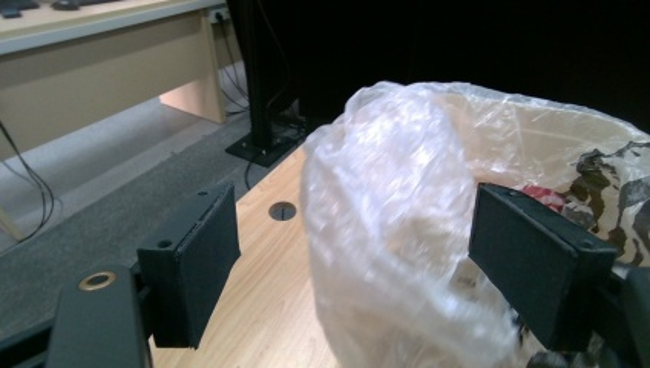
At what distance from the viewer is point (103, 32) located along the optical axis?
137.1 cm

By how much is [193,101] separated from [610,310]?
2.321m

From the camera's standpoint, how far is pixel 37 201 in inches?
59.75

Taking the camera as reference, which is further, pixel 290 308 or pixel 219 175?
pixel 219 175

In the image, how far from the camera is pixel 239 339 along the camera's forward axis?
16.33 inches

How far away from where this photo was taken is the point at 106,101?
1480 millimetres

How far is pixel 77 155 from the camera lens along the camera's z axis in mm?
1795

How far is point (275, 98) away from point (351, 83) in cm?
44.1

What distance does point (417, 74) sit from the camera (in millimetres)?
1347

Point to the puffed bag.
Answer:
(399, 190)

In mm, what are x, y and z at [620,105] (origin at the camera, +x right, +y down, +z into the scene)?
(953, -252, 1058)

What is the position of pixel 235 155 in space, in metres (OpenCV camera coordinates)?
(-0.488, -0.154, 1.839)

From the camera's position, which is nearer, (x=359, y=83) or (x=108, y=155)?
(x=359, y=83)

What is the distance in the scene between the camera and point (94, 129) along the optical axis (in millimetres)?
2007

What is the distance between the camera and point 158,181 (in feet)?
5.424

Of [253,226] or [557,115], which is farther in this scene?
[253,226]

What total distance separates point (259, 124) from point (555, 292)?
178.9 centimetres

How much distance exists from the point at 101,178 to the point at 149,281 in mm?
1928
